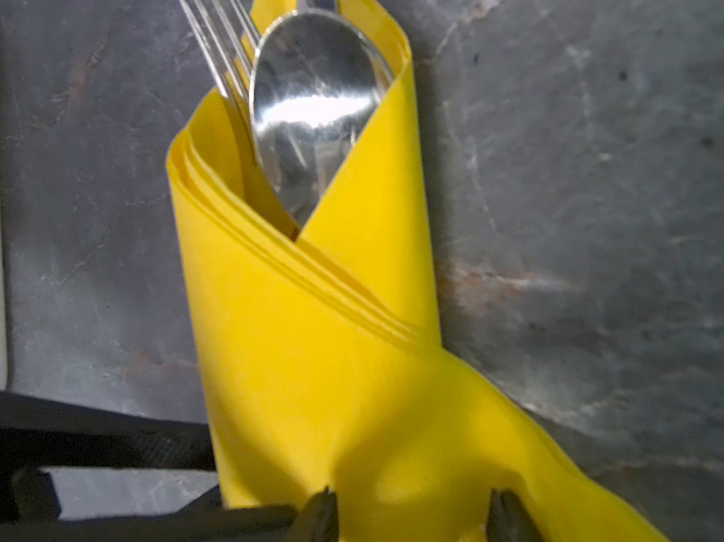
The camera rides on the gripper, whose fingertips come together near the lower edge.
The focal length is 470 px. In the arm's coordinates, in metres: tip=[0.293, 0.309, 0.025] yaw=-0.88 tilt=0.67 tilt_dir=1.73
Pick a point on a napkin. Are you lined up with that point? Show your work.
Napkin: at (343, 402)
Going straight down, the gripper lands at: (407, 518)
Gap right in the image ≈ -0.012 m
Gap up in the image ≈ 0.022 m
Image right, in the arm's axes = (cos(yaw), sin(yaw)) = (cos(-0.88), sin(-0.88)) = (0.637, -0.771)
Image up, in the arm's axes = (-sin(yaw), cos(yaw)) = (0.771, 0.637)
Move = gap right × image right + gap up × image up = -0.012 × (0.637, -0.771) + 0.022 × (0.771, 0.637) = (0.009, 0.023) m
New position = tip + move = (0.293, 0.309) + (0.009, 0.023) = (0.302, 0.332) m
Distance to move = √(0.009² + 0.023²) = 0.025 m
Lined up (within 0.02 m)? 0.025 ≥ 0.02, so no
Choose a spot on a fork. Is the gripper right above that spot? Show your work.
Fork: at (228, 60)
Going straight down, the gripper lands at: (407, 518)
Gap right in the image ≈ -0.065 m
Gap up in the image ≈ 0.093 m
Image right, in the arm's axes = (cos(yaw), sin(yaw)) = (cos(-0.88), sin(-0.88)) = (0.637, -0.771)
Image up, in the arm's axes = (-sin(yaw), cos(yaw)) = (0.771, 0.637)
Move = gap right × image right + gap up × image up = -0.065 × (0.637, -0.771) + 0.093 × (0.771, 0.637) = (0.030, 0.109) m
New position = tip + move = (0.293, 0.309) + (0.030, 0.109) = (0.323, 0.418) m
Distance to move = √(0.030² + 0.109²) = 0.113 m
Lined up (within 0.02 m)? 0.113 ≥ 0.02, so no
